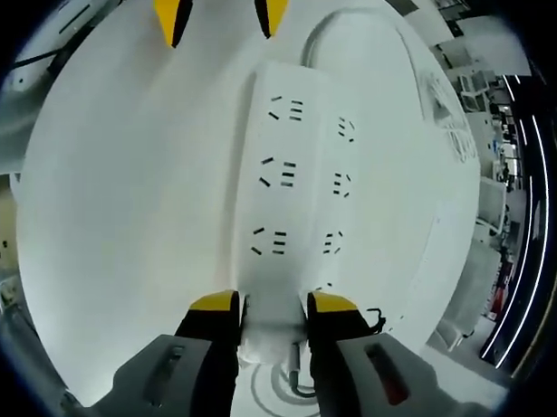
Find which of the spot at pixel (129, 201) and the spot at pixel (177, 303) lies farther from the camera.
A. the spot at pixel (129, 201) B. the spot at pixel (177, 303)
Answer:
B
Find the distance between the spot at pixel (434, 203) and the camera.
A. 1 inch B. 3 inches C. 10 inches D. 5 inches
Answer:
C
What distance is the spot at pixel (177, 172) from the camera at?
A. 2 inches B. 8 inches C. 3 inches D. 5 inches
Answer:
D
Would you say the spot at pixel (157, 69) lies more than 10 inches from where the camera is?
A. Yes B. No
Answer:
B
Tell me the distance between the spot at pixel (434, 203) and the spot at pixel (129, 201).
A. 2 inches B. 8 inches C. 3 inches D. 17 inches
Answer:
D
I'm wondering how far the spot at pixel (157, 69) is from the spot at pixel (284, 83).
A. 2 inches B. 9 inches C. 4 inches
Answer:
C
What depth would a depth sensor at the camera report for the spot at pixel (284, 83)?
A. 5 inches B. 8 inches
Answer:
A
